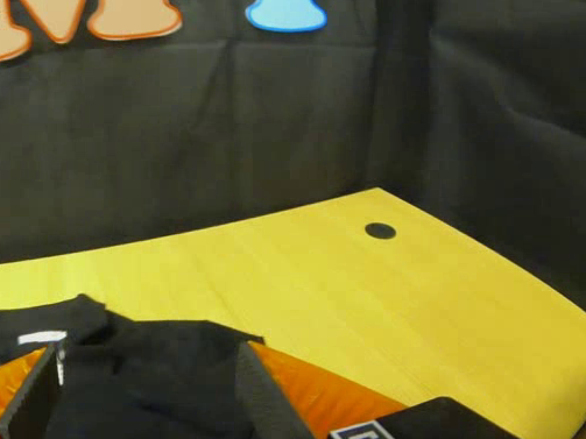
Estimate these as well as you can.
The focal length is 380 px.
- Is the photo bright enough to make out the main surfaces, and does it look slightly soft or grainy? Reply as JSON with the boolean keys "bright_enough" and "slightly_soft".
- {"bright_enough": true, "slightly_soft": true}
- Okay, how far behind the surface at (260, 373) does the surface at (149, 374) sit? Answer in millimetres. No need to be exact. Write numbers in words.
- one hundred fifty-three millimetres
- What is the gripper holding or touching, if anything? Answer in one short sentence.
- The gripper doesn't appear to be holding anything.
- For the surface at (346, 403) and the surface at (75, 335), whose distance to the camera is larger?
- the surface at (75, 335)
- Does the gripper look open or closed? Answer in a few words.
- It looks open.
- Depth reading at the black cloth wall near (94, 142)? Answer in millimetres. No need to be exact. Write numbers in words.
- four hundred fifty-five millimetres
